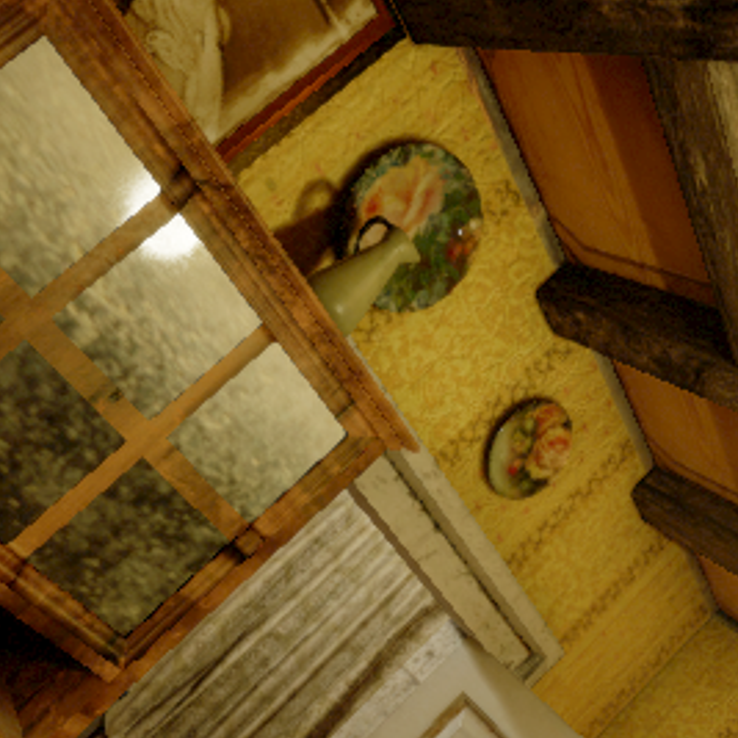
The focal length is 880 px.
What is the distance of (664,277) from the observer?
200 cm

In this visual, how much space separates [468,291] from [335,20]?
0.70 meters

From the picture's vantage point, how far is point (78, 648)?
144 centimetres

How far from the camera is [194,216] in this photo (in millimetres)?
1323

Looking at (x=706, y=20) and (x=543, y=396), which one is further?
(x=543, y=396)

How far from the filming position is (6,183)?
1197 millimetres

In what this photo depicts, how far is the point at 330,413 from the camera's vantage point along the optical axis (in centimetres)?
155

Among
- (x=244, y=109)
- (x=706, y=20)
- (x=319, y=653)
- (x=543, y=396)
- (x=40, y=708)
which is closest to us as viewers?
(x=706, y=20)

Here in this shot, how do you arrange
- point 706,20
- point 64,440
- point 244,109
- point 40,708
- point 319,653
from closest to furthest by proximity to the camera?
point 706,20 → point 64,440 → point 40,708 → point 244,109 → point 319,653

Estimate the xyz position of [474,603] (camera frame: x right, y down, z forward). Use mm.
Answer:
(309, 693, 2516)

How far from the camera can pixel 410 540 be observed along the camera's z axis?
7.59ft

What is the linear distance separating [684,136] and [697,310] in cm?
60

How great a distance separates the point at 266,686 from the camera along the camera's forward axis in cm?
396

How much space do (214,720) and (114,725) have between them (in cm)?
59

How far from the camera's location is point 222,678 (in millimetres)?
4082

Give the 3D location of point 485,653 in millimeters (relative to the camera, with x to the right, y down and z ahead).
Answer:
(356, 875, 2611)

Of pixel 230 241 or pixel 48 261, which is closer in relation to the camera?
pixel 48 261

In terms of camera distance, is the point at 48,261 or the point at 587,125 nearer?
the point at 48,261

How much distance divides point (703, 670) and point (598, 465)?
1.08 metres

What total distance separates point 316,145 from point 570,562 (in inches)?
61.2

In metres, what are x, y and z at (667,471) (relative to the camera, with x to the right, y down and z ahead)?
(0.95, 0.33, 2.75)

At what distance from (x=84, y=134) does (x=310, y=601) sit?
3.29 m

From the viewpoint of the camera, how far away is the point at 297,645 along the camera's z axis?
4053mm
